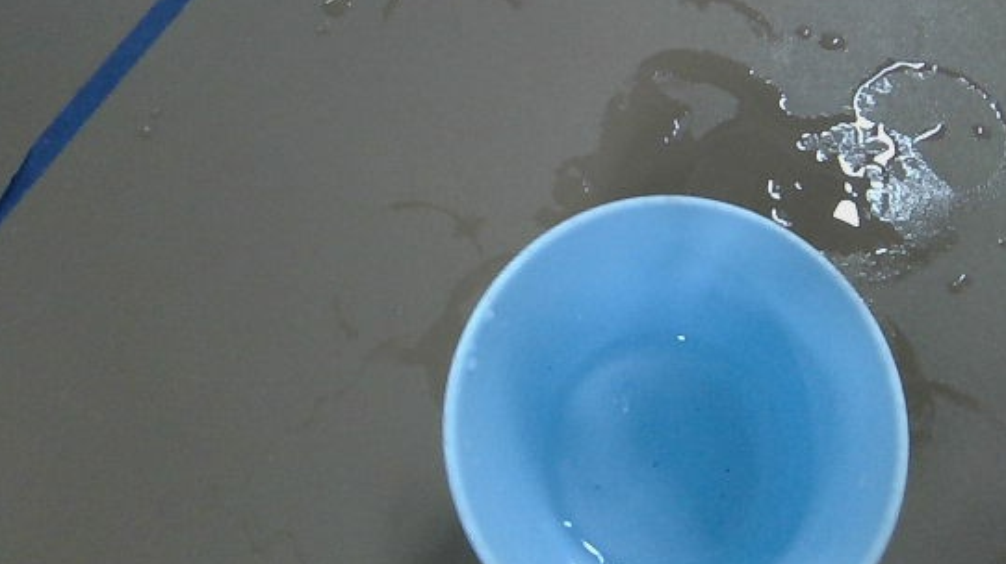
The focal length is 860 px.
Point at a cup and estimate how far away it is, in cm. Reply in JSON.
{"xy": [678, 412], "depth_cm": 21.2}
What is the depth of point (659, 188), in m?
0.248
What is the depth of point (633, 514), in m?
0.205
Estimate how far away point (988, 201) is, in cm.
24.1
